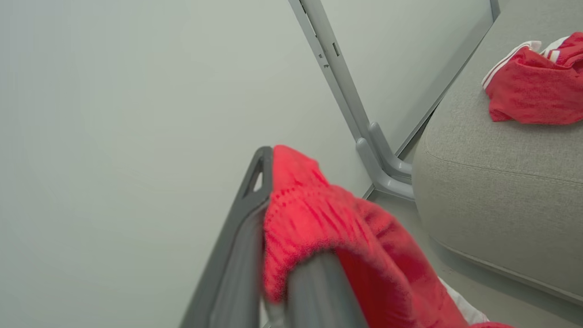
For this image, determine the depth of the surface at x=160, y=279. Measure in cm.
51.2

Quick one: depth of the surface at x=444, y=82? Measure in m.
1.030

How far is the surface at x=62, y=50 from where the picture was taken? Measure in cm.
34.5

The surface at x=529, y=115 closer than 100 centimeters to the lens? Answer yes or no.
yes

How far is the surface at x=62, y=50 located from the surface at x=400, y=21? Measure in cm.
83.4

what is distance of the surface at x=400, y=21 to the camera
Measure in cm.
81.1

